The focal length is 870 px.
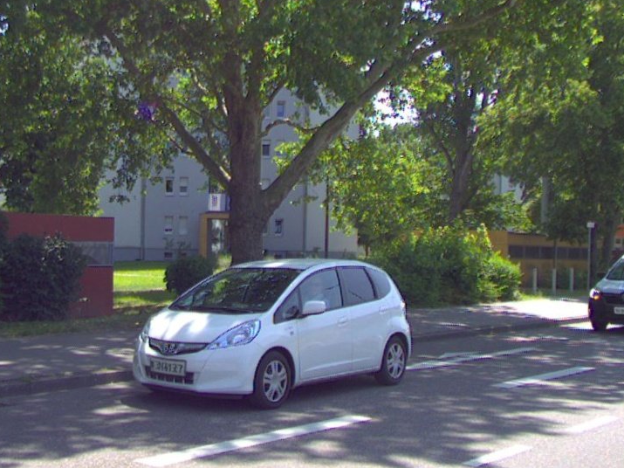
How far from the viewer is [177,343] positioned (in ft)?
29.4

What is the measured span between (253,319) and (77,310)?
10.9 meters

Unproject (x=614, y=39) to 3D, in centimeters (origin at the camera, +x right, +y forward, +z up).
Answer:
(1169, 3920, 750)

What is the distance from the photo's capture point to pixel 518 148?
41748mm

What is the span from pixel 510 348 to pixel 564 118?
2123 centimetres

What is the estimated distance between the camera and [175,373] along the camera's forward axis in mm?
9112

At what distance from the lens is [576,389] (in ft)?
35.8

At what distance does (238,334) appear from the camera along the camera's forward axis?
8.99m

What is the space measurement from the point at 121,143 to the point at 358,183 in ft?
31.2

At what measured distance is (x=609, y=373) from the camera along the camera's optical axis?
41.4 feet

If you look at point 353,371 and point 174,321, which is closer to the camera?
point 174,321

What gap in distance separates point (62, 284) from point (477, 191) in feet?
163

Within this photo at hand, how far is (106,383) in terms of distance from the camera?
32.8 ft

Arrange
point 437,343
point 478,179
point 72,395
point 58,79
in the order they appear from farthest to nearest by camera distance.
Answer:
point 478,179
point 58,79
point 437,343
point 72,395

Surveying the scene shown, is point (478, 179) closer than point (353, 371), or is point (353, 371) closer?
point (353, 371)

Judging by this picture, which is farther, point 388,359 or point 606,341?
point 606,341

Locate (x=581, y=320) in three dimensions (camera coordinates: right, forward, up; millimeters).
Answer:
(6070, 22460, -1973)

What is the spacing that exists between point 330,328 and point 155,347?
6.43ft

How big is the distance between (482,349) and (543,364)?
6.22ft

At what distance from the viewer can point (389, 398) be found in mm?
9782

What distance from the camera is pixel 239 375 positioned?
879cm

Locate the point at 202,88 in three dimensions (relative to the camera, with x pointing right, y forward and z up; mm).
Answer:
(-3684, 29357, 4714)

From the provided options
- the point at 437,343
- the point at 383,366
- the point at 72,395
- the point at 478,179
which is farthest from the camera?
the point at 478,179
